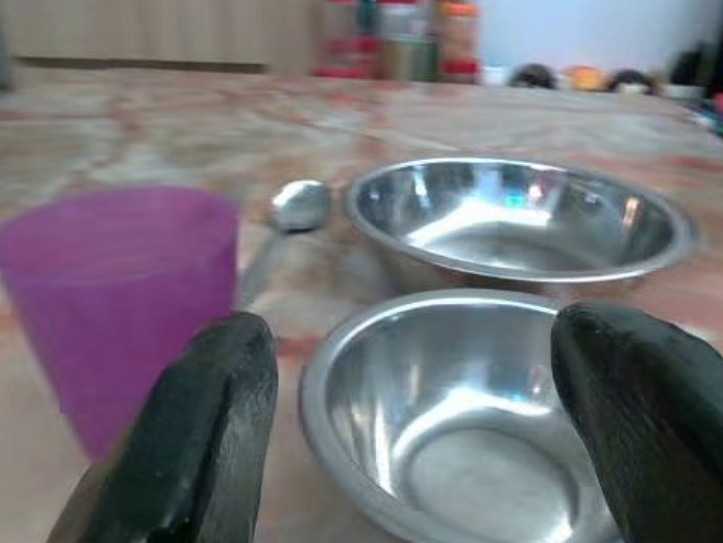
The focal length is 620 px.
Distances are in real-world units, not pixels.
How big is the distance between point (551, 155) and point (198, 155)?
0.328 meters

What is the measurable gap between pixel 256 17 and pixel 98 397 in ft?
3.347

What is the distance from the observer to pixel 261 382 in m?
0.086

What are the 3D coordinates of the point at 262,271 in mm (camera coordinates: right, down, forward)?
(-56, 1, 344)

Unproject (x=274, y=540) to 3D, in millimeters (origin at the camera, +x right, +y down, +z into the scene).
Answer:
(-26, 82, 182)

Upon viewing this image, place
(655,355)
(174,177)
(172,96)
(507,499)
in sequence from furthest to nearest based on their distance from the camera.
(172,96) > (174,177) > (507,499) > (655,355)

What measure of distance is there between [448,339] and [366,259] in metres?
0.137

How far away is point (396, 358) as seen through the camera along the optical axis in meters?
0.216

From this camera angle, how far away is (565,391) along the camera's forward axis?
3.99 inches

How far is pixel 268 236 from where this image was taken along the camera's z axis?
386 mm

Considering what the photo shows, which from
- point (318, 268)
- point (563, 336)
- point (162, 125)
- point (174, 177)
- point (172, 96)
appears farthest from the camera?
point (172, 96)

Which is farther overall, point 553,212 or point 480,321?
point 553,212

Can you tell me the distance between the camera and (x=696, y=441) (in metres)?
0.063

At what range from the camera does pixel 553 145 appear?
24.47 inches

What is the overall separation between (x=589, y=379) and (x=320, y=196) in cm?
32.8

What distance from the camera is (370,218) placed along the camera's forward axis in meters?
0.341

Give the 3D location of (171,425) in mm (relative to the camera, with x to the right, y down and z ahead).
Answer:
(-20, 16, 64)

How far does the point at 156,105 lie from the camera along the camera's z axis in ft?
2.511

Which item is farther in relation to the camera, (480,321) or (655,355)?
(480,321)

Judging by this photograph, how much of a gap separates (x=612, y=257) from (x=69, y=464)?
27.6cm

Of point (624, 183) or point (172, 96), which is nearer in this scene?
point (624, 183)

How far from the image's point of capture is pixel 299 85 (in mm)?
874

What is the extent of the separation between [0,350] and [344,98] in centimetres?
61.1
